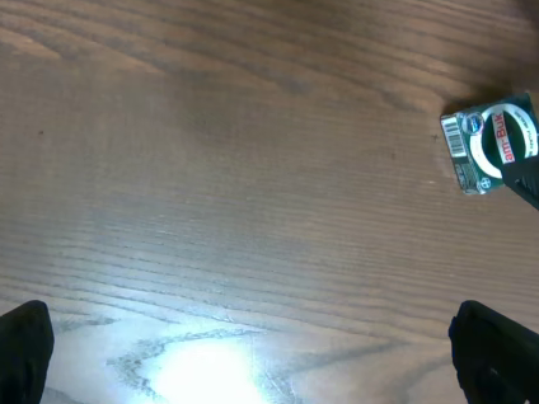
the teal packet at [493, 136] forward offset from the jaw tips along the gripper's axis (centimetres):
22
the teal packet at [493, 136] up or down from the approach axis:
down
